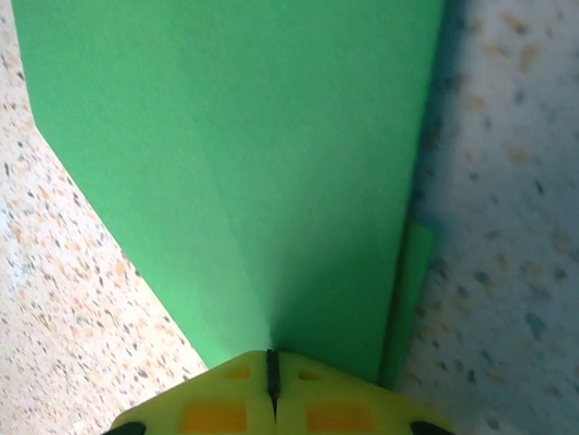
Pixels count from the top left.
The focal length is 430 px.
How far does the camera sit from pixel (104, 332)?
Approx. 13.2 cm
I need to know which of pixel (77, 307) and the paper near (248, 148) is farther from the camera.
Pixel (77, 307)
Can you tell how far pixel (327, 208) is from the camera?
Approx. 7.2 cm
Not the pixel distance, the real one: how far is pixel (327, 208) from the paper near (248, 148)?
Approx. 1.8 cm
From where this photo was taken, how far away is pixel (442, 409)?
Approx. 7.7 cm
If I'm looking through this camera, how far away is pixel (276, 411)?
Approx. 6.6 cm
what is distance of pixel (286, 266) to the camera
Approx. 8.2 cm
